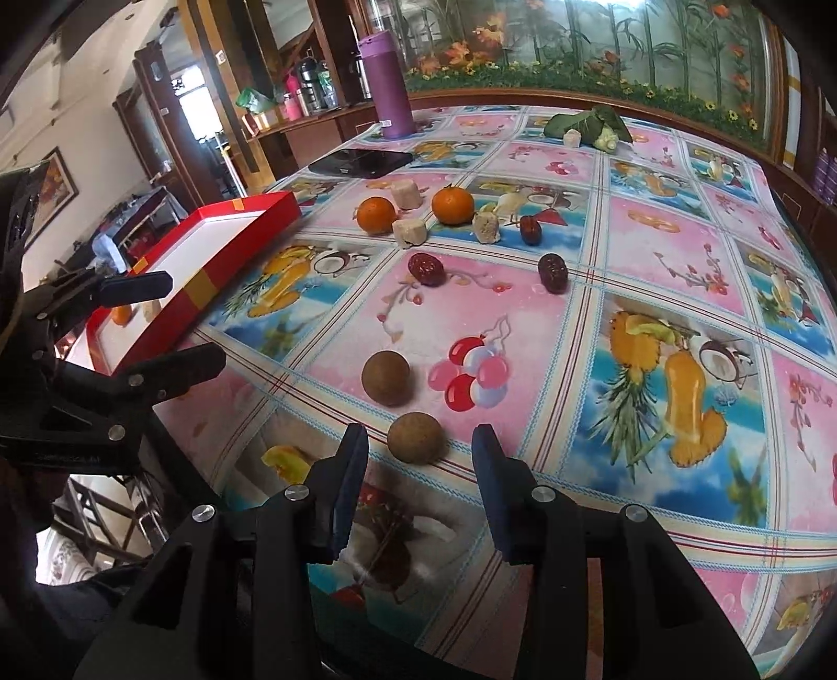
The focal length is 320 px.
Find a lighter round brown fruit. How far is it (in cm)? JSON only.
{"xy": [417, 435], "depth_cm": 12.6}
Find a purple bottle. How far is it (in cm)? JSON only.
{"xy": [391, 83], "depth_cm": 42.1}
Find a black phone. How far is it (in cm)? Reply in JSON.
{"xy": [364, 163], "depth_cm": 38.5}
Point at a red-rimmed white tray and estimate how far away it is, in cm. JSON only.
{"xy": [204, 251], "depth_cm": 32.2}
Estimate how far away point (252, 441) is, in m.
0.155
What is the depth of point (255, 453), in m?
0.149
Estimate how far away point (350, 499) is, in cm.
8.7
